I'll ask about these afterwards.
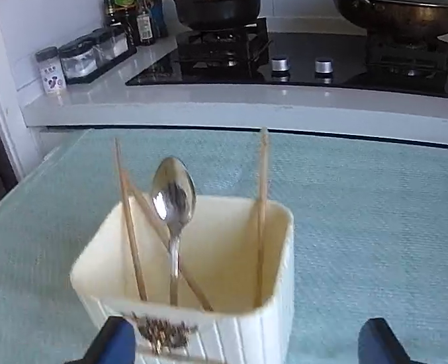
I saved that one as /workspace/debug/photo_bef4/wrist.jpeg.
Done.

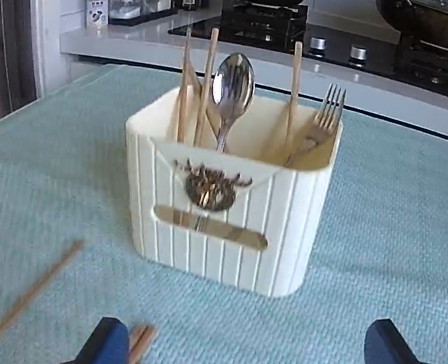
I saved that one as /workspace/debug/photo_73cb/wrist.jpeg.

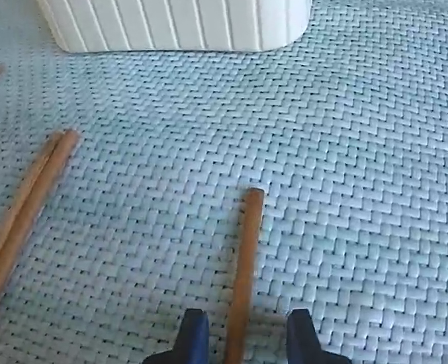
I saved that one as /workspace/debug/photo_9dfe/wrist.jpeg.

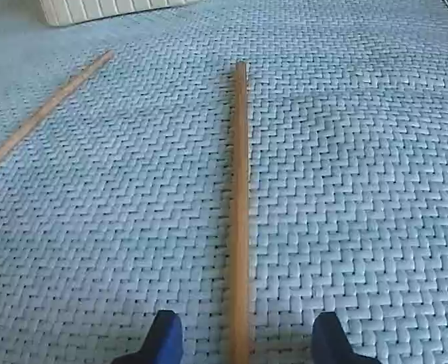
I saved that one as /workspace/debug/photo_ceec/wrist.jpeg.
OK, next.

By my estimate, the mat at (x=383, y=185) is 16.4 cm from the camera.
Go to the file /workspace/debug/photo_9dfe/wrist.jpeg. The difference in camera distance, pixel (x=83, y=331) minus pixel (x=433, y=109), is -4.1 cm.
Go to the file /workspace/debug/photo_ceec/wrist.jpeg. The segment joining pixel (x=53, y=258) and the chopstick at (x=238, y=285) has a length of 7.8 cm.
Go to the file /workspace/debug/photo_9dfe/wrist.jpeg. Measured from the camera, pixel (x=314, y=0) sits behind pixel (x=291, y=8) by 4.6 cm.
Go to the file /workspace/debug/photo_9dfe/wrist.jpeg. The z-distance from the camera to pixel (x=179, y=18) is 19.7 cm.
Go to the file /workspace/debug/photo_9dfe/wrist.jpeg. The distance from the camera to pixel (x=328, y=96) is 17.9 cm.
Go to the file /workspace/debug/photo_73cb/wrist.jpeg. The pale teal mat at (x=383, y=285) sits 34.5 cm from the camera.
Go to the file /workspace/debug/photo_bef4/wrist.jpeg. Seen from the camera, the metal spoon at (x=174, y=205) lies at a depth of 35.4 cm.
